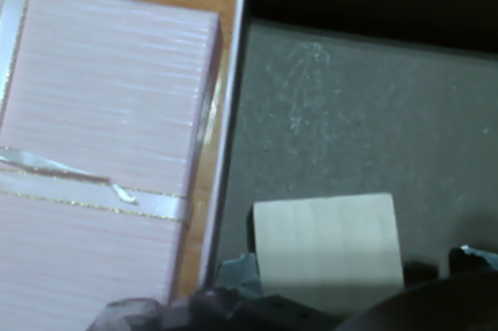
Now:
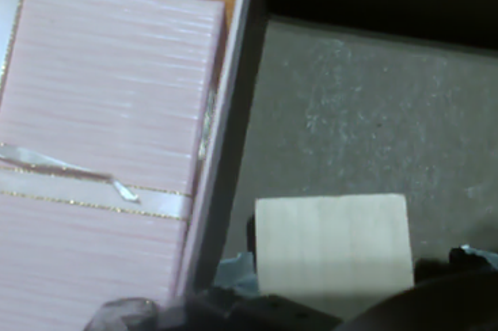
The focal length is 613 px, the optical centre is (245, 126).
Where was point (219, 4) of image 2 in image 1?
[213, 15]
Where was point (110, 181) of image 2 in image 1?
[109, 183]
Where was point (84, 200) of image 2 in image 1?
[84, 201]
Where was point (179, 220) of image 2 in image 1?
[175, 221]
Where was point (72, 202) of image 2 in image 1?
[73, 203]
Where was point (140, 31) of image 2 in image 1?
[138, 41]
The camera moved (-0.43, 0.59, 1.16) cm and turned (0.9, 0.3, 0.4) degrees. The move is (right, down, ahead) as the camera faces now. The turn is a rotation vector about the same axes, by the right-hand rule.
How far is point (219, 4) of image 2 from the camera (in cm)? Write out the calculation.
Same point in image 1: (213, 15)
Lens distortion: small
Without the rotation = (213, 15) rotated by (-0.9, -0.3, -0.4) degrees = (209, 25)
Disparity in y = 25 − 4 = 21 px
Pixels from centre = 25 − 126 = -101 px
Depth = (focal length × move down − pixels from centre × move ahead) ÷ disparity = (613 × 0.59 − (-101) × 1.16) ÷ 21 = (361.67 − (-117.16)) ÷ 21 = 478.83 ÷ 21 = 22.8 cm
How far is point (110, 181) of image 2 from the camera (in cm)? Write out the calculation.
Same point in image 1: (109, 183)
Lens distortion: small
Without the rotation = (109, 183) rotated by (-0.9, -0.3, -0.4) degrees = (106, 194)
Disparity in y = 194 − 181 = 13 px
Pixels from centre = 194 − 126 = 68 px
Depth = (focal length × move down − pixels from centre × move ahead) ÷ disparity = (613 × 0.59 − 68 × 1.16) ÷ 13 = (361.67 − 78.88) ÷ 13 = 282.79 ÷ 13 = 21.8 cm
